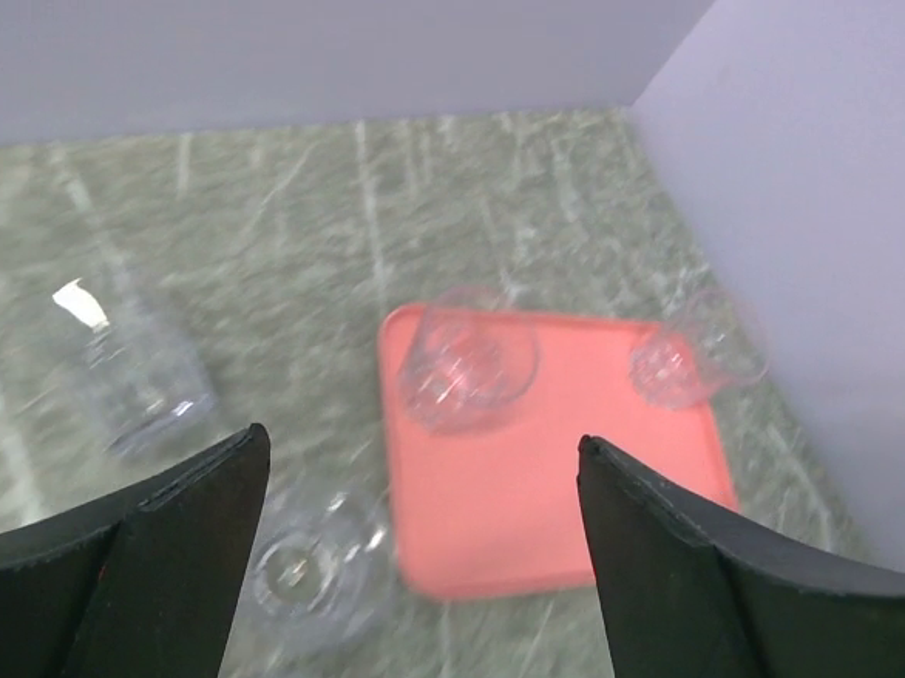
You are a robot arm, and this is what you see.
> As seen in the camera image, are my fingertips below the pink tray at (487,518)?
No.
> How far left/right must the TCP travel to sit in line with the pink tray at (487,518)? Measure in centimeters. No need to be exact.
I'd say 3 centimeters right.
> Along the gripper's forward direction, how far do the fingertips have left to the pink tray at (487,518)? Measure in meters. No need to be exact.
0.12 meters forward.
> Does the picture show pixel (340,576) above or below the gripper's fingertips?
Pixel (340,576) appears below the gripper's fingertips in the picture.
